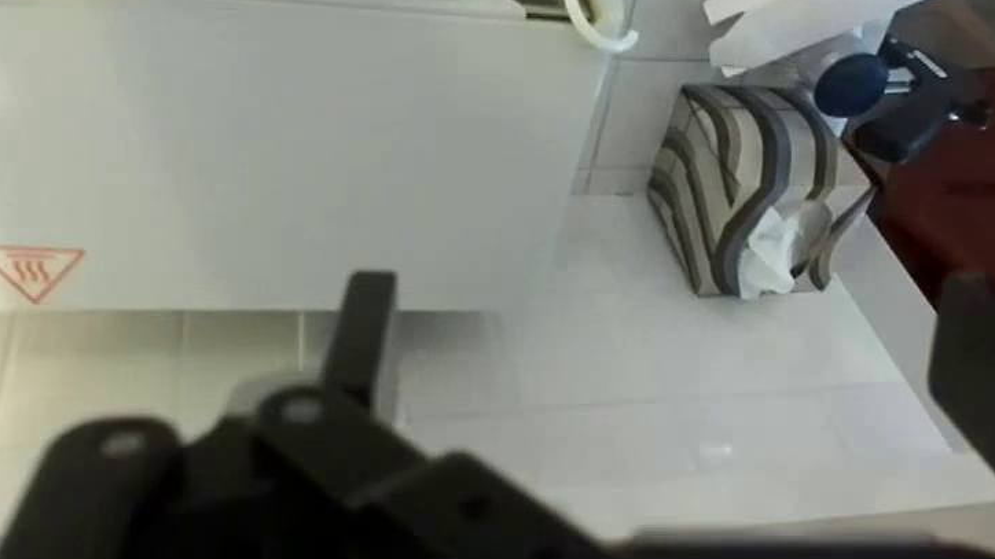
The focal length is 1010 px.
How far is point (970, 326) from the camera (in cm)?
15.0
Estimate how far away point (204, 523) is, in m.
0.11
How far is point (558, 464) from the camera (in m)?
0.66
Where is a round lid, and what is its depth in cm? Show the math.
Location: (855, 80)
Endpoints: (815, 85), (887, 85)
Span in the image = 887 − 815 = 72 px
Actual span ≈ 5.5 cm
Distance from the camera = focal length × actual span ÷ span in the image = 1010 × 5.5 ÷ 72 = 77.2 cm
